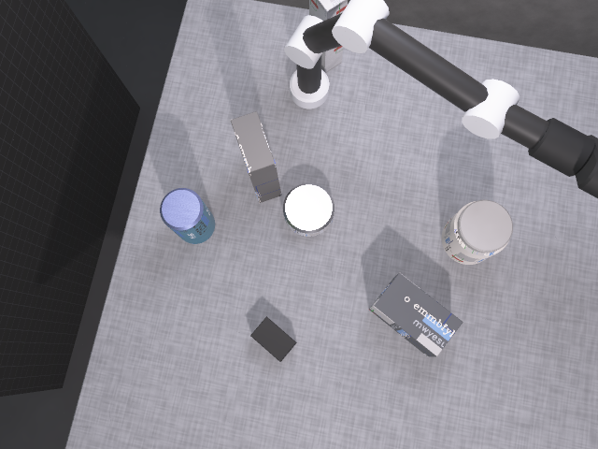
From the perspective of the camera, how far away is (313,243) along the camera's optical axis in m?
1.01

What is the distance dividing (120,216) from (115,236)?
0.196 ft

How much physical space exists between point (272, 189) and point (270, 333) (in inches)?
9.00

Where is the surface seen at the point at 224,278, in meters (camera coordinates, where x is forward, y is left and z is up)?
(0.999, 0.124, -0.089)

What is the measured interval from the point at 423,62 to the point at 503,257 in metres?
0.39

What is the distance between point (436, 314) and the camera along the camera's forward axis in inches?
35.59

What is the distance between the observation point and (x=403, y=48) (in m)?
0.75

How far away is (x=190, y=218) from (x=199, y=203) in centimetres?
2.6

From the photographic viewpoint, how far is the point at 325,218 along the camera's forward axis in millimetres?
980

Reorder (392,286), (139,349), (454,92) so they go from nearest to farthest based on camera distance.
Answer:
1. (454,92)
2. (392,286)
3. (139,349)

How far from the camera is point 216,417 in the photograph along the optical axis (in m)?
0.95

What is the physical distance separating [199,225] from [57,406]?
1.03m

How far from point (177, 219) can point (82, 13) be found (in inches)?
51.65

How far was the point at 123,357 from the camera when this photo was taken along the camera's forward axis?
0.97 meters

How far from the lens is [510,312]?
97.6 centimetres

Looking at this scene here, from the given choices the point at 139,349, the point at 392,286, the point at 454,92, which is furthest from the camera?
the point at 139,349

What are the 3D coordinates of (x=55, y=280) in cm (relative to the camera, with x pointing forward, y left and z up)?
(149.1, 60.8, -13.9)

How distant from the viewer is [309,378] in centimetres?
96.2

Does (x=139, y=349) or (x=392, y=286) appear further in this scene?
(x=139, y=349)

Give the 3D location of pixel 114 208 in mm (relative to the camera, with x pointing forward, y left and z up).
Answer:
(1770, 546, 48)

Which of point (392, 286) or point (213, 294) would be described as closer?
point (392, 286)

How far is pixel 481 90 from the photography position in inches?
30.04
